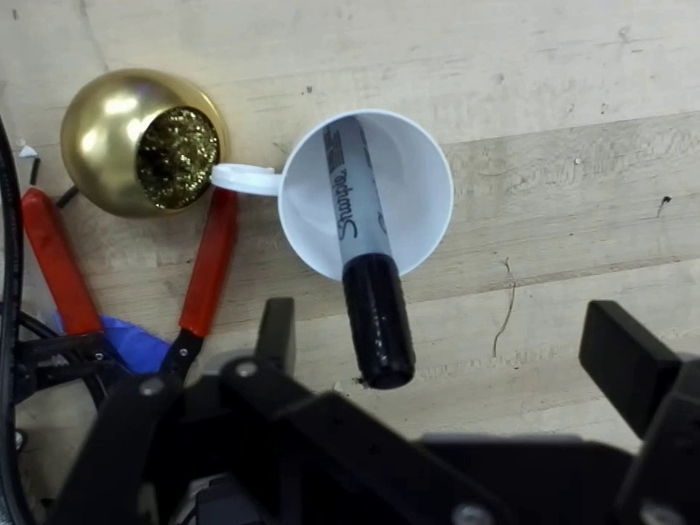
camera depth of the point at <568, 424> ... 14.6 in
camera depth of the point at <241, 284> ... 12.1 in
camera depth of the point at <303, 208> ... 9.3 in
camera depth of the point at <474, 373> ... 13.7 in
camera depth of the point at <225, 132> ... 11.0 in
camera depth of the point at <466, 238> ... 12.6 in
